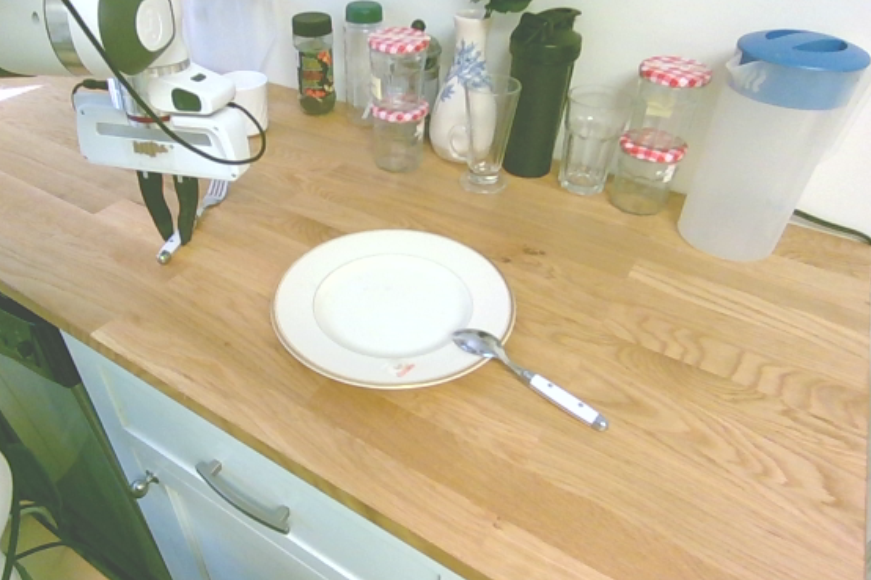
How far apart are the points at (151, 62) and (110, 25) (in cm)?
5.5
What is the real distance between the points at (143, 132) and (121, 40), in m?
0.174
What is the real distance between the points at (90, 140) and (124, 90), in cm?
10.8
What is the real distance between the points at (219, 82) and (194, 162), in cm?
9.1
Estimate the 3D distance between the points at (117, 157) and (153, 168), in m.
0.044
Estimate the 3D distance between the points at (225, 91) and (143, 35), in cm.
12.4
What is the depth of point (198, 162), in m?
0.685
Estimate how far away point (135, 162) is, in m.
0.706
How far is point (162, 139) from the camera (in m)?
0.681
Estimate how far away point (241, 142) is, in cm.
68.0
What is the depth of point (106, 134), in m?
0.697
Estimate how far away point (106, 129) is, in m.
0.696
